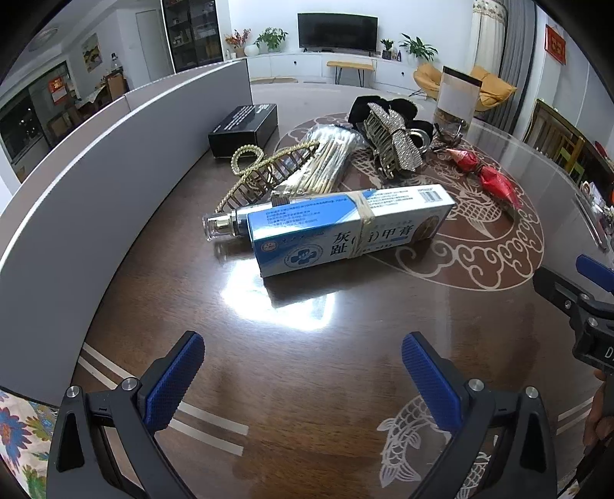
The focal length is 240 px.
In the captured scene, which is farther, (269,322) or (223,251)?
(223,251)

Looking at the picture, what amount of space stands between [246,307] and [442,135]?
410mm

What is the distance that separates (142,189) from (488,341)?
1.129 feet

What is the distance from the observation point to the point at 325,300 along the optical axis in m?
0.17

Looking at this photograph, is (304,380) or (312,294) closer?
(304,380)

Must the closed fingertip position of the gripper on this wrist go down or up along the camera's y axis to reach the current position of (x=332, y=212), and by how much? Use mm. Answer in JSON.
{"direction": "up", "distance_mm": 67}

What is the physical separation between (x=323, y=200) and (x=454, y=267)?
13.1 centimetres

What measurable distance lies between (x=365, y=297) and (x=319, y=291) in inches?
1.35

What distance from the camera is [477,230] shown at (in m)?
0.20

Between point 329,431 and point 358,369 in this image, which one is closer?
point 329,431

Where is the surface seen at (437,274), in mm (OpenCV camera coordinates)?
(111, 9, 173)

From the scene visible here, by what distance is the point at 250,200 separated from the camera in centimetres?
20.5

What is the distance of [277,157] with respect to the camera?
0.19 metres

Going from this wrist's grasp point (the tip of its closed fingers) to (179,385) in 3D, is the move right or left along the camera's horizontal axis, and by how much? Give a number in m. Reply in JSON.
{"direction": "left", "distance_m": 0.053}

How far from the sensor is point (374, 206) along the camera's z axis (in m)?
0.15

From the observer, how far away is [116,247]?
17.2cm

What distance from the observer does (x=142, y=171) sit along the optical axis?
7.11 inches

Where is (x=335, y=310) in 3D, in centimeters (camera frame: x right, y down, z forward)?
(2.3, 3.2, 16.2)

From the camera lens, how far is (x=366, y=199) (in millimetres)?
150

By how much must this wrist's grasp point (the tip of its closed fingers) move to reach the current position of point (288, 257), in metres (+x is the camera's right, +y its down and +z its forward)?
(-0.010, -0.039, 0.026)

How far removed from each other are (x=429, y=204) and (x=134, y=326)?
254 millimetres

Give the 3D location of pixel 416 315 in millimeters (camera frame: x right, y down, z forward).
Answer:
(83, 37, 155)

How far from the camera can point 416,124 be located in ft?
0.81

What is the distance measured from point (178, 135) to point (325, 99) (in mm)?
340

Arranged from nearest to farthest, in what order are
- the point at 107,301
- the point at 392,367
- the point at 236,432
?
1. the point at 236,432
2. the point at 392,367
3. the point at 107,301

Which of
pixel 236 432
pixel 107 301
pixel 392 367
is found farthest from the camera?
pixel 107 301

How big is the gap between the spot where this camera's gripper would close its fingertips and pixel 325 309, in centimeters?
3.6
